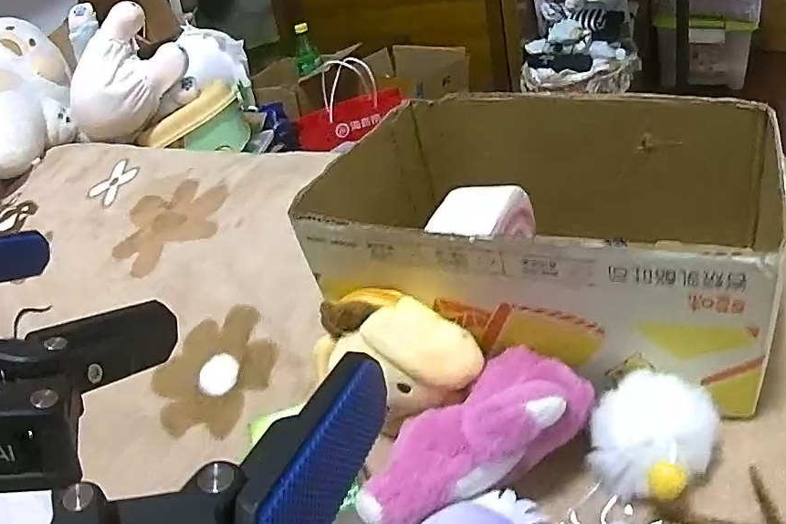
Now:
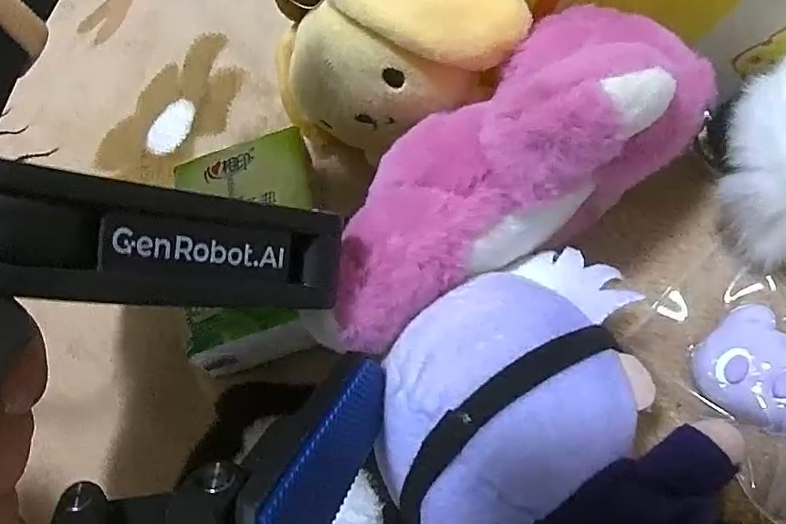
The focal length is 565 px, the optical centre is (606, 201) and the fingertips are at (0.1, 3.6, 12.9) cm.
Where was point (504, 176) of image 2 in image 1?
[474, 448]
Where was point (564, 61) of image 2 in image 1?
[505, 391]
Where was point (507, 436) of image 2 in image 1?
out of view
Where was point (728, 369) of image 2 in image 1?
out of view
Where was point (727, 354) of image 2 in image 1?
out of view
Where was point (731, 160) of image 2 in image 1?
[593, 444]
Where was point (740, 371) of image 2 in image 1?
out of view
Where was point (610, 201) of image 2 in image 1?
[535, 461]
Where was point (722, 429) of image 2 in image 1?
out of view
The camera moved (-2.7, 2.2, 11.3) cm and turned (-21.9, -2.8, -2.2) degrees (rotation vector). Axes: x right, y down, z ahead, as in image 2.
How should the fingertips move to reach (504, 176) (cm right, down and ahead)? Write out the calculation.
Match in image 1: (474, 448)
Lens distortion: too large to triangulate
Estimated depth: about 12.0 cm
Right of the camera = (x - centre x) * depth / focal length = (504 - 606) * 12.0 / 565 = -2.2 cm
Down from the camera = (y - centre y) * depth / focal length = (176 - 201) * 12.0 / 565 = -0.5 cm
From the fingertips = (right, down, depth) - fingertips = (-2.2, -0.5, 12.0) - (0.1, 3.6, 12.9) = (-2.3, -4.1, -0.9) cm
Between the fingers? no
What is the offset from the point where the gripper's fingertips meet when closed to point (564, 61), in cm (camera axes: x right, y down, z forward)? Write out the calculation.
Match in image 1: (505, 391)
Lens distortion: too large to triangulate
Estimated depth: about 12.4 cm
Right of the camera = (x - centre x) * depth / focal length = (564 - 606) * 12.4 / 565 = -0.9 cm
Down from the camera = (y - centre y) * depth / focal length = (61 - 201) * 12.4 / 565 = -3.1 cm
From the fingertips = (right, down, depth) - fingertips = (-0.9, -3.1, 12.4) - (0.1, 3.6, 12.9) = (-1.0, -6.7, -0.5) cm
Between the fingers? no
